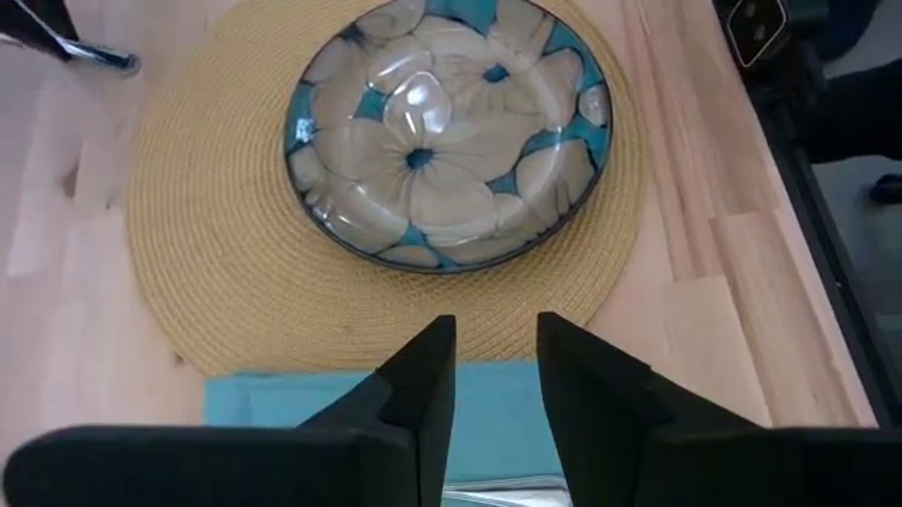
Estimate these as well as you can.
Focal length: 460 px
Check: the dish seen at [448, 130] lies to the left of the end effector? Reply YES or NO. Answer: YES
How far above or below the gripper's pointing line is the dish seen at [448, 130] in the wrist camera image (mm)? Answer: In the gripper's frame, the dish seen at [448, 130]'s up/down displacement from the approach line is 32 mm up.
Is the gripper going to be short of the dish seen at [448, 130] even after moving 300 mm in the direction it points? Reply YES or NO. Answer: NO
